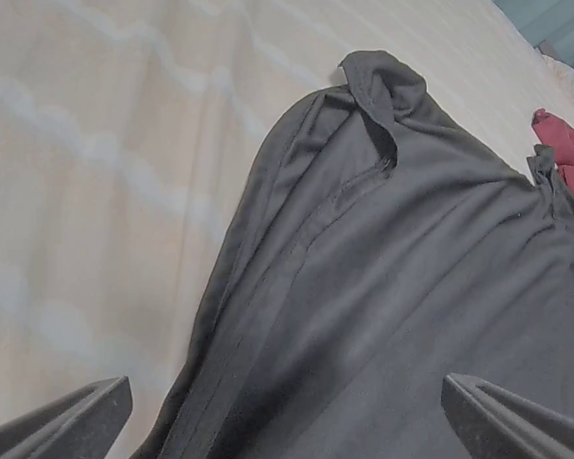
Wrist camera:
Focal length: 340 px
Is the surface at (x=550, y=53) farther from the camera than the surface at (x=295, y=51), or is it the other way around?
the surface at (x=550, y=53)

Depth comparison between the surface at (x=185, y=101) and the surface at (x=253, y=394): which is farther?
the surface at (x=185, y=101)

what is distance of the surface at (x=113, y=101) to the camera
15.7cm

